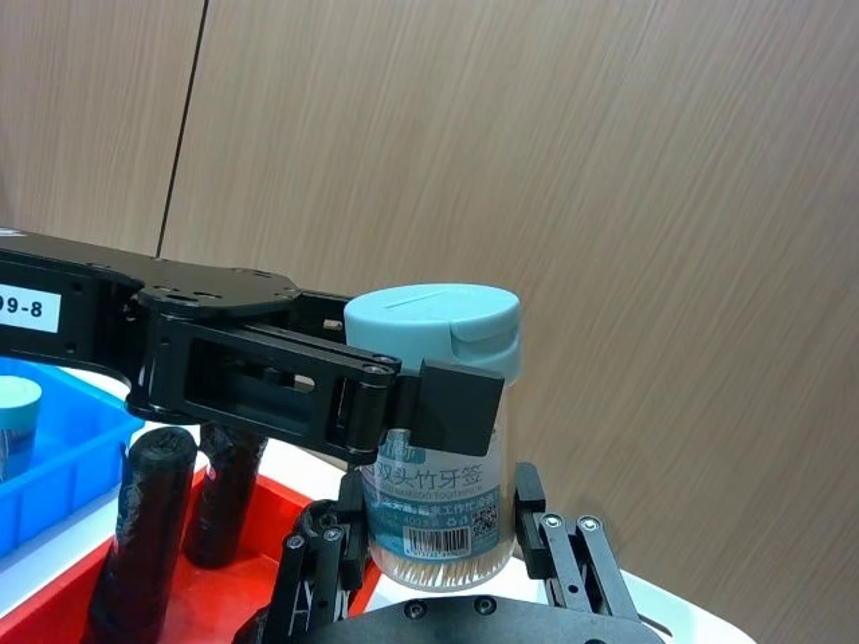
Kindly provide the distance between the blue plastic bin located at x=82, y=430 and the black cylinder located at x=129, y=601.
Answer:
22.7 cm
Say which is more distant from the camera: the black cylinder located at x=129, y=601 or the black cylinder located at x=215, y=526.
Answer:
the black cylinder located at x=215, y=526
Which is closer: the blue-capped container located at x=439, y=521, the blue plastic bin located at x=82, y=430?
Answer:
the blue-capped container
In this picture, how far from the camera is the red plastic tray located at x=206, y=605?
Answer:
41.2 cm
